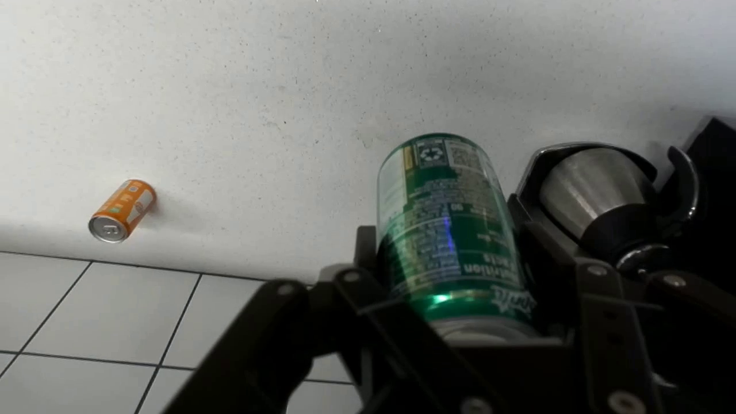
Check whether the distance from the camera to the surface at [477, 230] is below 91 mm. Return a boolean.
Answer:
false
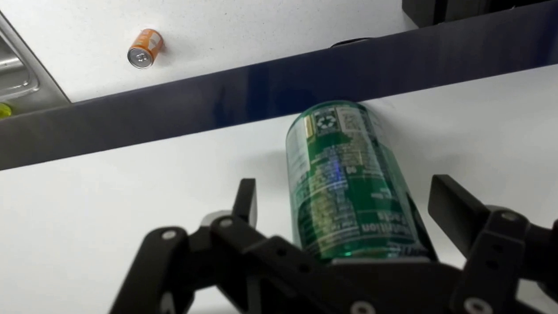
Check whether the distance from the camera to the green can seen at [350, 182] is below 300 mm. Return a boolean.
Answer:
true
